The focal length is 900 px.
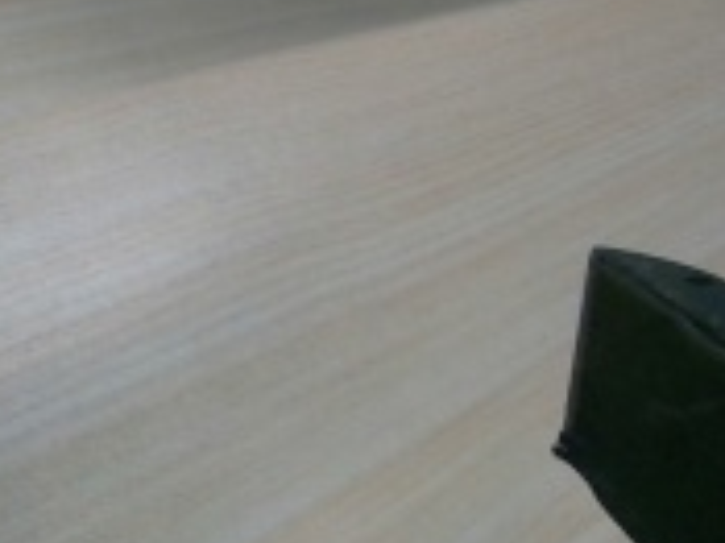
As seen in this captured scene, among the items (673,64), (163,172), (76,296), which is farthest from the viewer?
(673,64)

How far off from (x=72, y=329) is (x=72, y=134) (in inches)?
1.46

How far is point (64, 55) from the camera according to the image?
15.6 centimetres

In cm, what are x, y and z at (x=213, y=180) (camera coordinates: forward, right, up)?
(16.3, -2.8, 1.7)

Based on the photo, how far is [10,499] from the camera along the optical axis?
0.382 feet

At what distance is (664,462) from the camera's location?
3.54 inches

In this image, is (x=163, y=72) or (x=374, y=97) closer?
(x=163, y=72)

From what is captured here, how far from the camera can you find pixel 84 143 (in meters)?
0.150

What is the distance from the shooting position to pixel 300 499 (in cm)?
14.4

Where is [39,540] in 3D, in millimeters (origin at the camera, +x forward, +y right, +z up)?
(117, -43, -37)

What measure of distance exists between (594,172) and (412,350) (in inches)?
3.40

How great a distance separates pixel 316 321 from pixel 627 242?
0.315 feet

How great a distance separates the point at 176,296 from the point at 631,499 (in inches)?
3.09

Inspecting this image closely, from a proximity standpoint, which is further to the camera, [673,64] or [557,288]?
[673,64]

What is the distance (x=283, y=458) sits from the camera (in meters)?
0.146

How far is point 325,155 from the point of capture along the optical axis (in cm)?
18.3

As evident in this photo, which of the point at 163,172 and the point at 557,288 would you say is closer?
the point at 163,172

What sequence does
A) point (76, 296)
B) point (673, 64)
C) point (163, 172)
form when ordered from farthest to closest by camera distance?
point (673, 64) > point (163, 172) > point (76, 296)

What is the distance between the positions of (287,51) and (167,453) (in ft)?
0.311

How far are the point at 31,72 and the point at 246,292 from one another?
5.4 cm

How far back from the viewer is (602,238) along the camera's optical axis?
223 mm

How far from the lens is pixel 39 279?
0.134m

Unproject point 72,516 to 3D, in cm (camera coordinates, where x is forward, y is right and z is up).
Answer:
(12.1, -4.0, -3.4)
